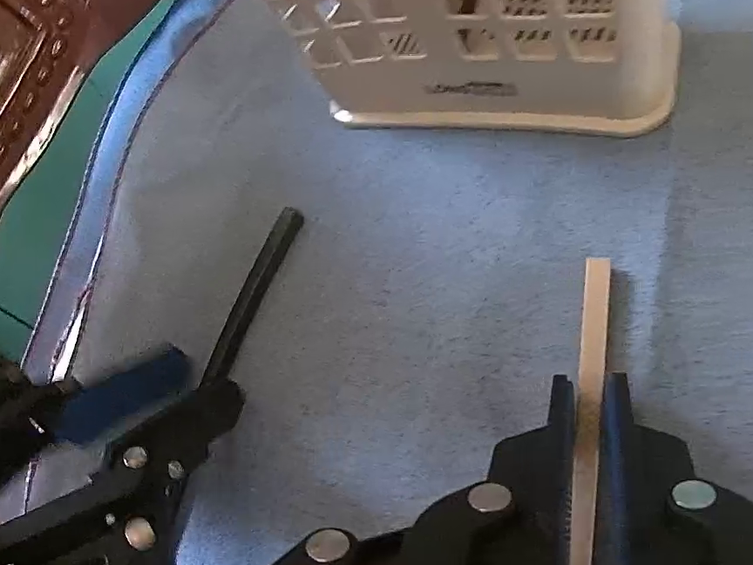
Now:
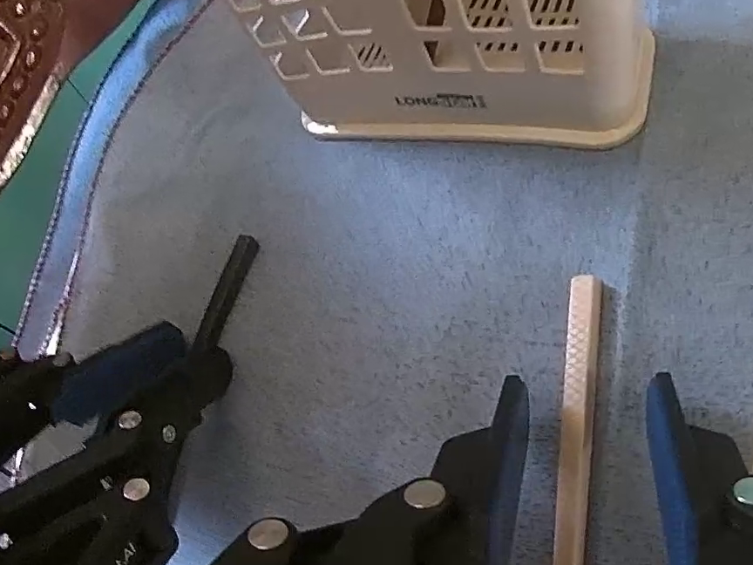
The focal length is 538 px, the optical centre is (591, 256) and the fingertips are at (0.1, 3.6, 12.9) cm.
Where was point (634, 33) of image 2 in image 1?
[662, 23]
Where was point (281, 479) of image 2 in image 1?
[308, 469]
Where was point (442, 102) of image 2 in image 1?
[473, 90]
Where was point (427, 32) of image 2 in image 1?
[460, 20]
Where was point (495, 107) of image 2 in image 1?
[526, 95]
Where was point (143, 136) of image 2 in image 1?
[170, 124]
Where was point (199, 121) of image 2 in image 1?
[227, 110]
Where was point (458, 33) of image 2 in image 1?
[491, 21]
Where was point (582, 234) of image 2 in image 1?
[612, 218]
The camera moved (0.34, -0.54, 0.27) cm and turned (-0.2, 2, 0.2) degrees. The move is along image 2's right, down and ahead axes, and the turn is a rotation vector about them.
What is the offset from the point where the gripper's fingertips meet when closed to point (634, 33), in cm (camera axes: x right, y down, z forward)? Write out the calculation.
Same point in image 1: (662, 23)
Lens distortion: too large to triangulate
Depth by eye ≈ 14.5 cm
Right of the camera ≈ 1.2 cm
Down from the camera ≈ -6.4 cm
Offset = (right, down, depth) − fingertips = (1.2, -6.4, 14.5) − (0.1, 3.6, 12.9) = (1.1, -10.0, 1.6) cm
Between the fingers? no
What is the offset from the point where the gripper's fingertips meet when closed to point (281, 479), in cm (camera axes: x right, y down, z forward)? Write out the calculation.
Same point in image 1: (308, 469)
Lens distortion: too large to triangulate
Depth by eye ≈ 12.3 cm
Right of the camera ≈ -8.7 cm
Down from the camera ≈ 6.2 cm
Offset = (right, down, depth) − fingertips = (-8.7, 6.2, 12.3) − (0.1, 3.6, 12.9) = (-8.8, 2.6, -0.6) cm
Between the fingers? no
